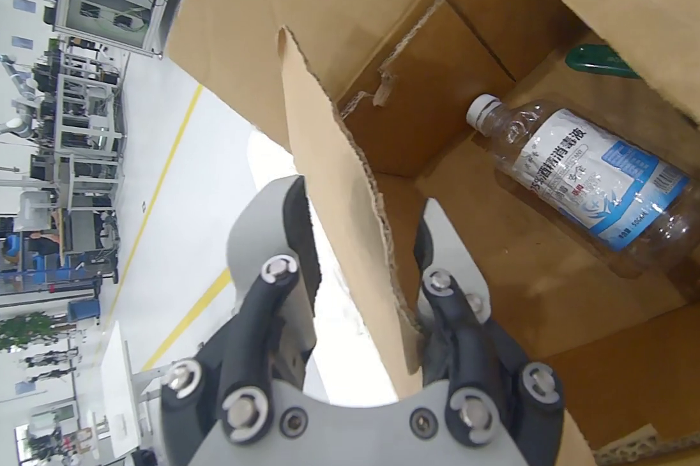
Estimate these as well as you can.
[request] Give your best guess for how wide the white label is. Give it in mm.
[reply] 60 millimeters.
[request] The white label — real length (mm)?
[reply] 92 millimeters.
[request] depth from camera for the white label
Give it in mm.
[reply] 193 millimeters.
